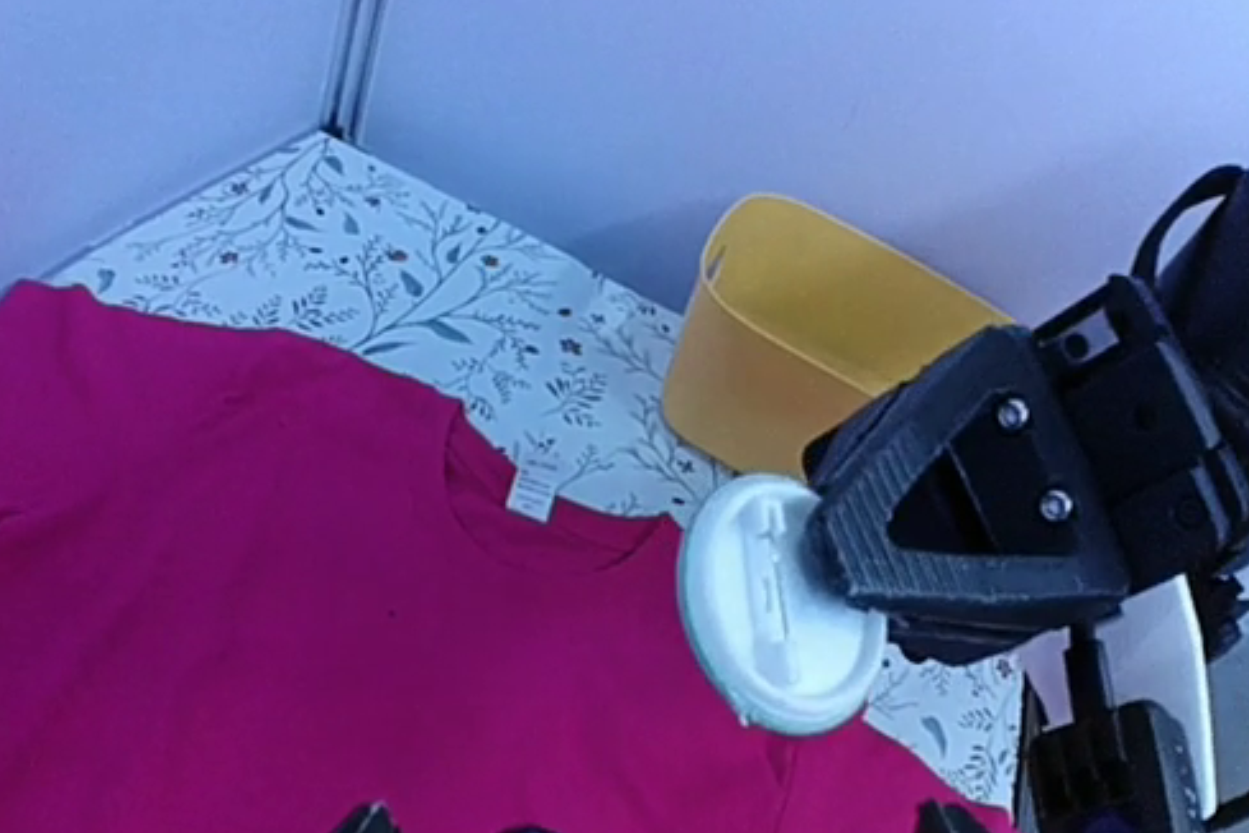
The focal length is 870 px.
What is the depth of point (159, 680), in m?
0.340
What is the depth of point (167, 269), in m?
0.528
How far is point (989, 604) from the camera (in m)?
0.144
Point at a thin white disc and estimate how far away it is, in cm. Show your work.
Location: (772, 599)
Endpoints: (711, 494), (839, 724)
Size in pixels = √((839 - 711)² + (724 - 494)²) = 263 px
Physical size ≈ 4.2 cm
Distance from the camera = focal length · physical size / size in pixels = 870 · 4.2 / 263 = 13.9 cm
